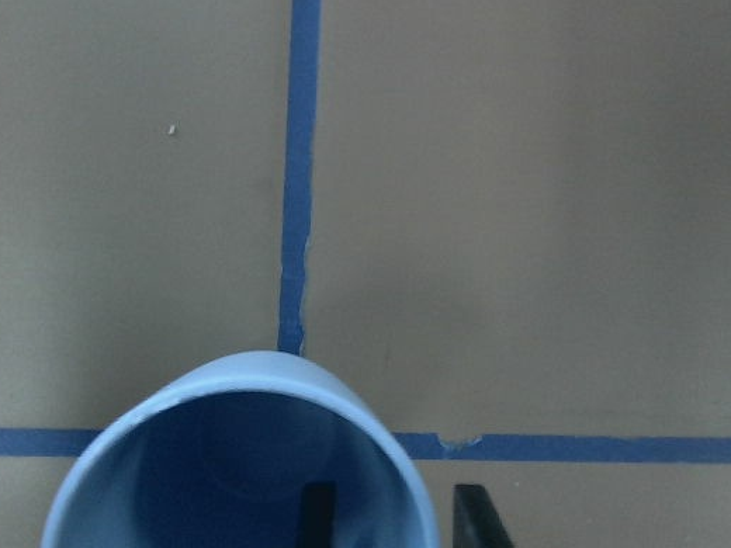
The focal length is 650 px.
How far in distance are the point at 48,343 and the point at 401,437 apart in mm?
135

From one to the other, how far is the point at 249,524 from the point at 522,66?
0.642ft

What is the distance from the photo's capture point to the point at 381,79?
9.58 inches

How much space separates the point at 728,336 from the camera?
0.26 metres

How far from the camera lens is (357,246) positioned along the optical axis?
244mm

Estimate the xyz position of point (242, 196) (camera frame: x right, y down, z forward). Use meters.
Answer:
(-0.045, -0.029, 0.239)

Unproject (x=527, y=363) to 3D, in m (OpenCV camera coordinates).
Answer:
(0.062, 0.034, 0.252)

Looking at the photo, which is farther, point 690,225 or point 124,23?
point 690,225

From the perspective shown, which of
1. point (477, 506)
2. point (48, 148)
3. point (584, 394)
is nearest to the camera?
point (477, 506)

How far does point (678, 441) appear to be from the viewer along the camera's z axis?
0.26 m

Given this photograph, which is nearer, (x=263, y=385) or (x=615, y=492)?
(x=263, y=385)

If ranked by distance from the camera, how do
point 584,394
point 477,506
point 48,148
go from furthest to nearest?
point 584,394
point 48,148
point 477,506

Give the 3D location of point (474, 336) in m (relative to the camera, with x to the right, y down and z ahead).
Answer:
(0.042, 0.024, 0.249)

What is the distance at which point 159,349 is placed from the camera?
9.34 inches

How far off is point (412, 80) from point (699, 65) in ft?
0.37

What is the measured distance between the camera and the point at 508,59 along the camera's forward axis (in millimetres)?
248

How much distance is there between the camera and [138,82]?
9.23 inches

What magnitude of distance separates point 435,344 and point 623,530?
0.11 meters

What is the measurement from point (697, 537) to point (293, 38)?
250 millimetres

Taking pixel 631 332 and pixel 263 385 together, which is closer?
pixel 263 385

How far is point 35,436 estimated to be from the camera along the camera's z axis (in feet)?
0.77

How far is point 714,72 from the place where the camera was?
25.7 centimetres

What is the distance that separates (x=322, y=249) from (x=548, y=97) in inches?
4.07
